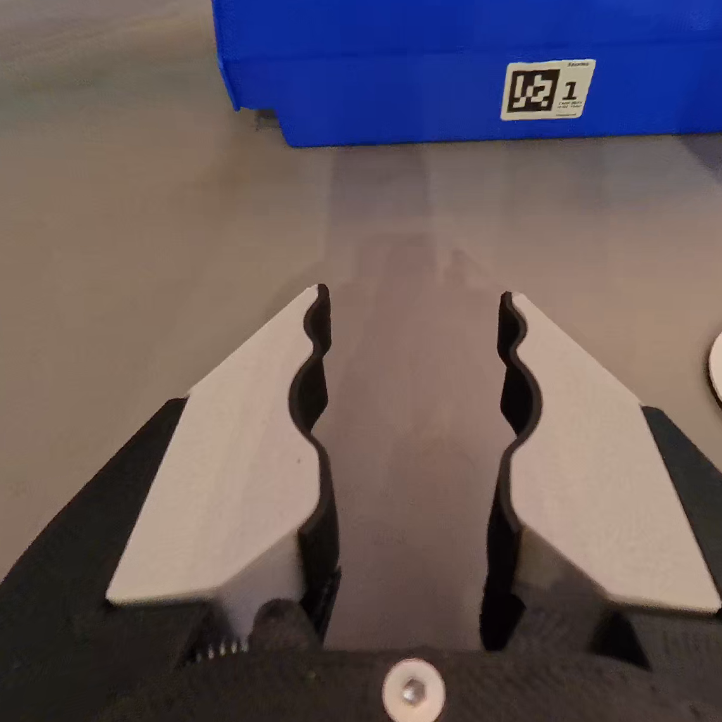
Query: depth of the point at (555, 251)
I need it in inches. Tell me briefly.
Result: Along the camera's viewing axis, the point at (555, 251) is 8.6 inches out.
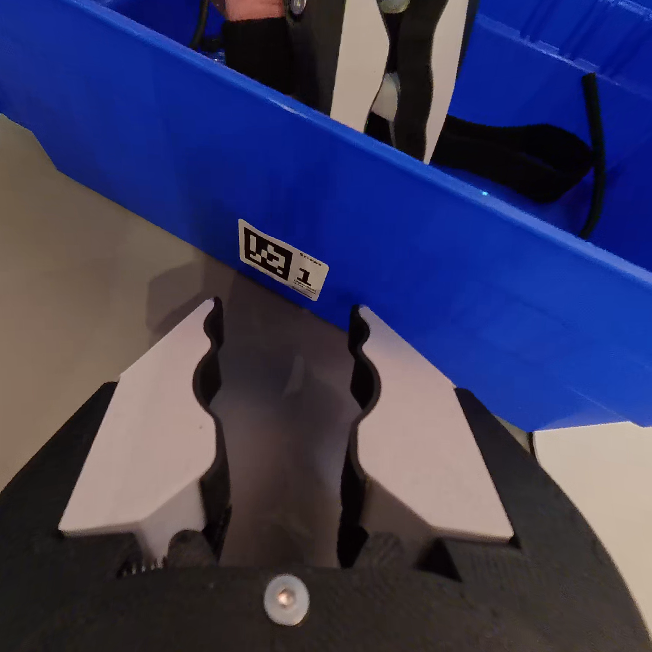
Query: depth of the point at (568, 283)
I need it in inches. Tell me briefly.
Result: Along the camera's viewing axis, the point at (568, 283) is 3.8 inches out.
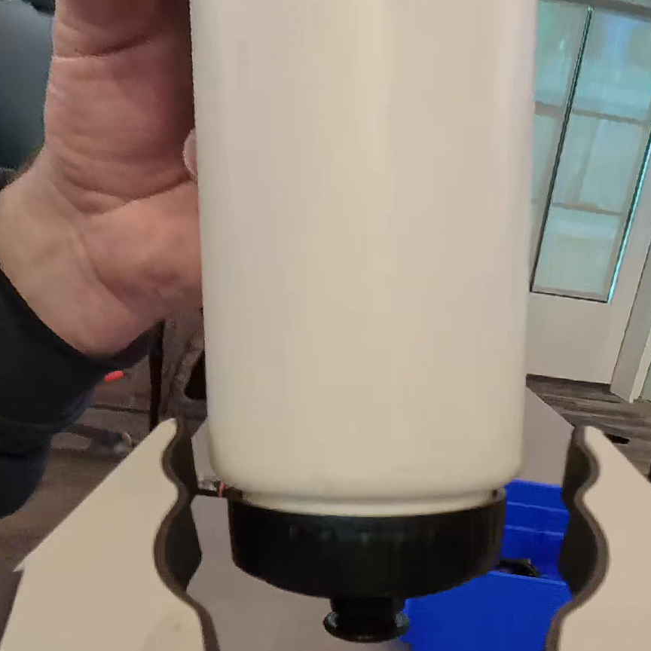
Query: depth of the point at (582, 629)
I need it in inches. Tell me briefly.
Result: Along the camera's viewing axis, the point at (582, 629) is 2.7 inches out.
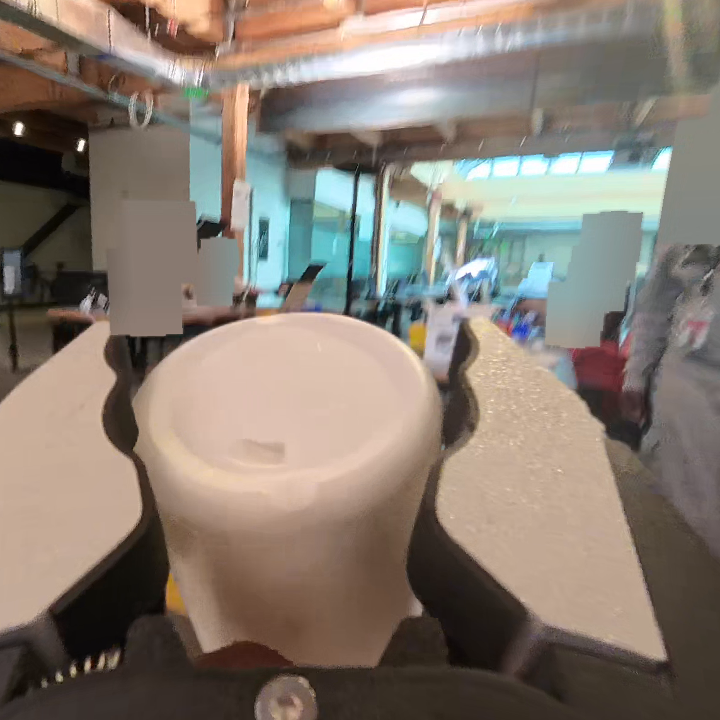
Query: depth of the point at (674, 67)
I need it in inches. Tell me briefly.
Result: Along the camera's viewing axis, the point at (674, 67) is 149.3 inches out.
